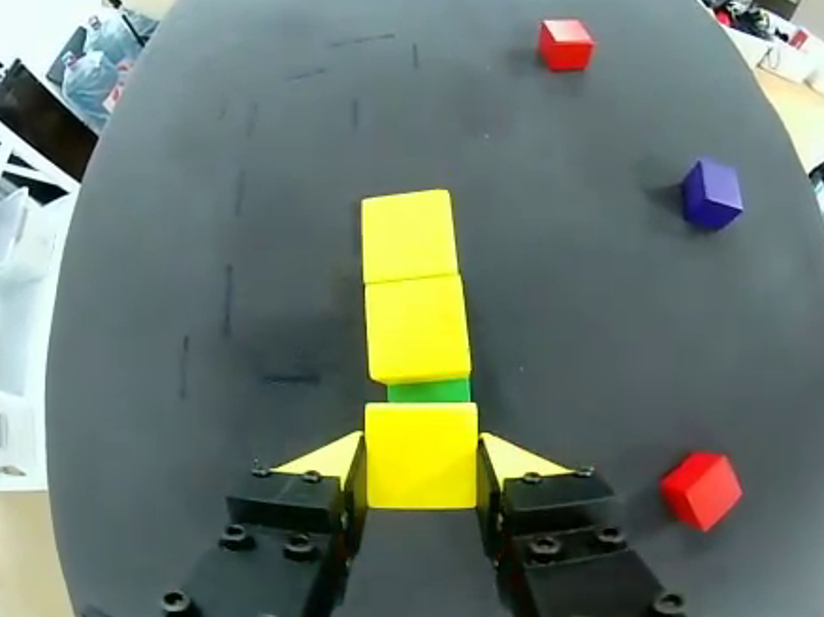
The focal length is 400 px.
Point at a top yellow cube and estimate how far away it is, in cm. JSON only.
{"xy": [409, 243], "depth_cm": 12.8}
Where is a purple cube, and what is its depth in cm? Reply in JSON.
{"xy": [710, 187], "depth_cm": 18.4}
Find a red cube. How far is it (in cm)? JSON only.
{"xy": [567, 46], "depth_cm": 23.1}
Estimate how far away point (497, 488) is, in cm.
8.5
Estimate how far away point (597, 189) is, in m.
0.224
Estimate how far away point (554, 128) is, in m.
0.240
